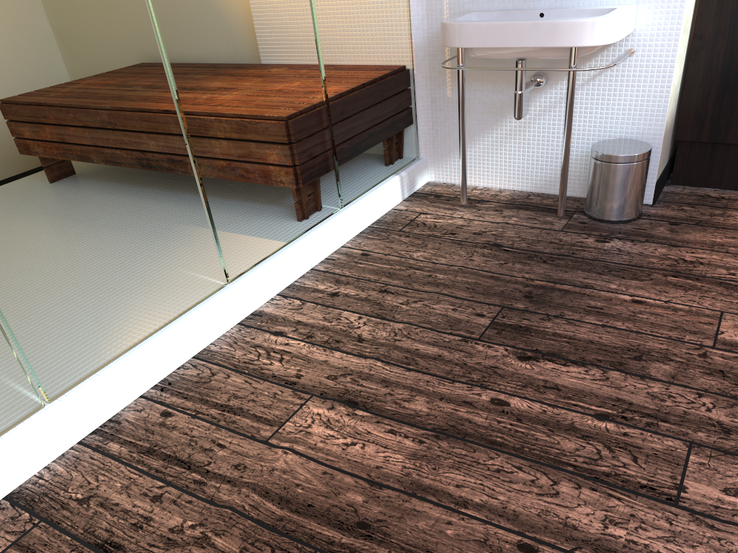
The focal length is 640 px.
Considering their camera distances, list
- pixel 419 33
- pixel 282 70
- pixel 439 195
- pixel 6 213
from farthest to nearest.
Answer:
pixel 439 195 > pixel 419 33 > pixel 282 70 > pixel 6 213

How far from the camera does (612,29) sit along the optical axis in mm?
2127

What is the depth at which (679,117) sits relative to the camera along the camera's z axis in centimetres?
264

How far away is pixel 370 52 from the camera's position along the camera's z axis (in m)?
2.50

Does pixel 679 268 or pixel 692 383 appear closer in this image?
pixel 692 383

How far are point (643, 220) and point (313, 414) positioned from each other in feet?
5.26

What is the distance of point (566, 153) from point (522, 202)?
423 millimetres

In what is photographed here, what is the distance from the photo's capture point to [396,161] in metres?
2.86

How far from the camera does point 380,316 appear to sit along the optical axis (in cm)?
206

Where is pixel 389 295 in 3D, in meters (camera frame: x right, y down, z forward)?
(0.07, -0.02, 2.17)

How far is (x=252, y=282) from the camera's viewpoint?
83.4 inches

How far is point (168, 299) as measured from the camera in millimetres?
1849

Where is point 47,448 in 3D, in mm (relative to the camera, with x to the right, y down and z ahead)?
(-797, 363, 1586)

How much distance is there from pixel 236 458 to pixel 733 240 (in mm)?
1892

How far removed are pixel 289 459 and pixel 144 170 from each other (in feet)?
2.75

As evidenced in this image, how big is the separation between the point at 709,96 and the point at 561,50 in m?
0.75

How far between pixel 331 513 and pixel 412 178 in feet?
6.23

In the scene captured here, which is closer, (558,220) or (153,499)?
(153,499)

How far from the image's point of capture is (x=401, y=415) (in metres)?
1.64

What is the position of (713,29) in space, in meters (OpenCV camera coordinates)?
(1.31, -1.04, 2.43)

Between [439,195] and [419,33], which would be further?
[439,195]

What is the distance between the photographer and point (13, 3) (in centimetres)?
132

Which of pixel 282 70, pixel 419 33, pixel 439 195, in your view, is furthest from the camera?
pixel 439 195
